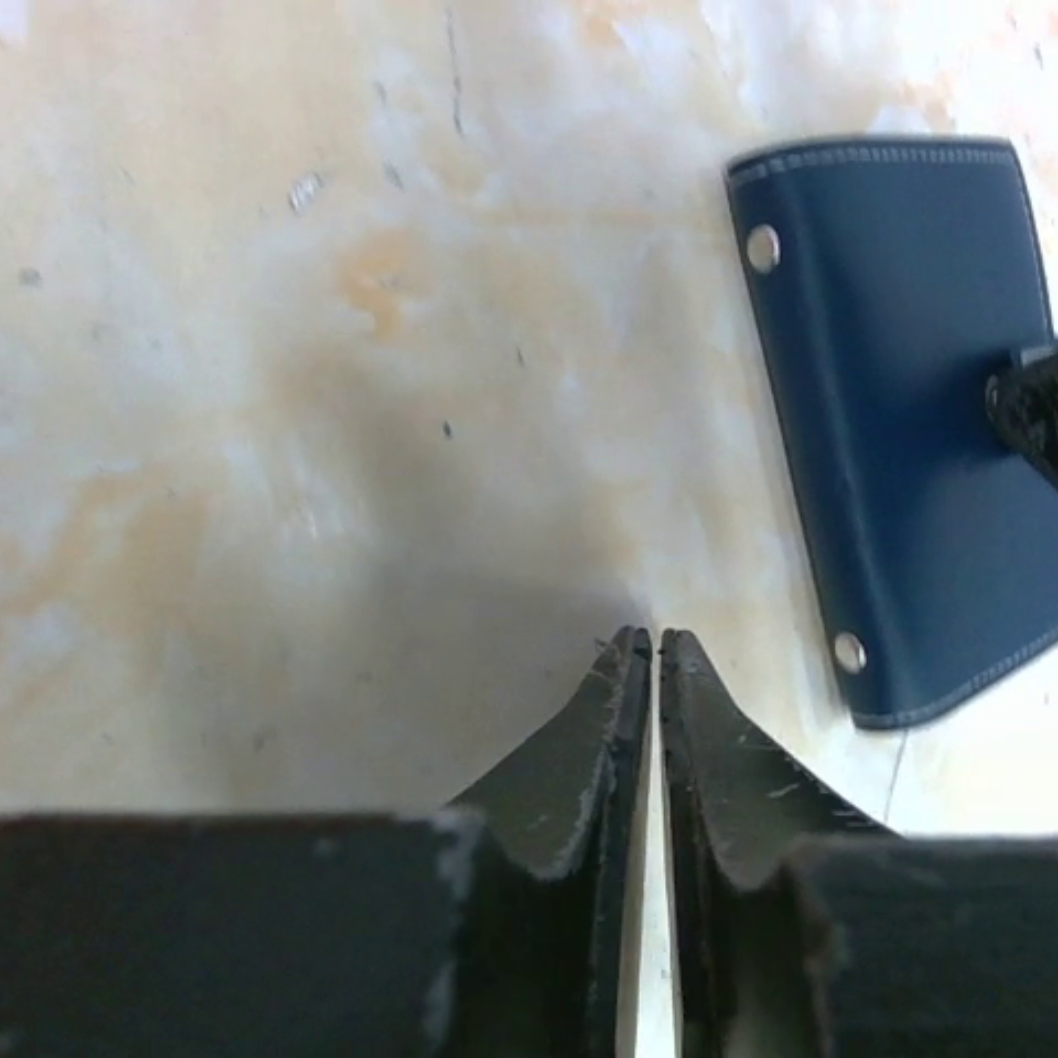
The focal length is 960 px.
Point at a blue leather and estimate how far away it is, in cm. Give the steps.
Location: (898, 303)
Edges: (863, 139), (988, 685)
Size in the image = √((988 - 863)² + (685 - 139)²) = 560 px
Actual size ≈ 10.6 cm
Distance from the camera = focal length × actual size / size in the image = 960 × 10.6 / 560 = 18.2 cm
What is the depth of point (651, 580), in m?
0.157
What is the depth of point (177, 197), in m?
0.117
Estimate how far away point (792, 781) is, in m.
0.094
